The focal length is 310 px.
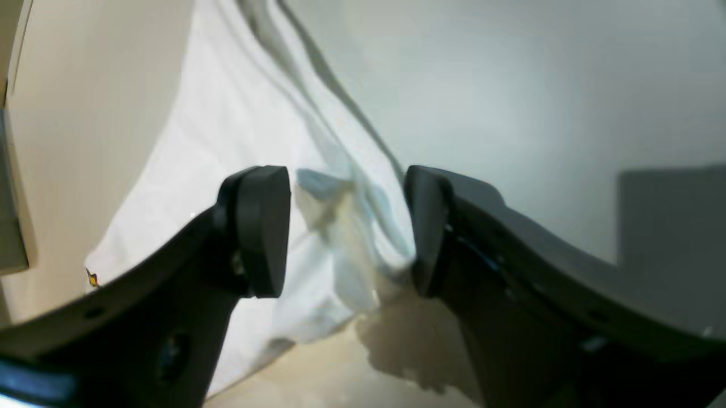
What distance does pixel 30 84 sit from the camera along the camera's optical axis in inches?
12.22

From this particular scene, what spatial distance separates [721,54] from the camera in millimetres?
73

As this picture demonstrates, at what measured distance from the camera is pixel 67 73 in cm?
25.9

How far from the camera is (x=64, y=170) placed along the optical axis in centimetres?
29.4

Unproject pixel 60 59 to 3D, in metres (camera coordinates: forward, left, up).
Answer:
(0.263, 0.261, 0.125)

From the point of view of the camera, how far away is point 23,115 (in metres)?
0.34

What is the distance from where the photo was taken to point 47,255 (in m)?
0.37

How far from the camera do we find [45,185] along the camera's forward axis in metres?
0.33

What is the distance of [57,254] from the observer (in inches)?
13.60

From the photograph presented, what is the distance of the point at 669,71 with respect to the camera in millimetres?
78

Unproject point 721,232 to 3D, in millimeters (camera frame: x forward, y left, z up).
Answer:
(77, -91, -7)

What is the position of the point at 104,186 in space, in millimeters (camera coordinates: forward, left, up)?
(253, 212, 15)
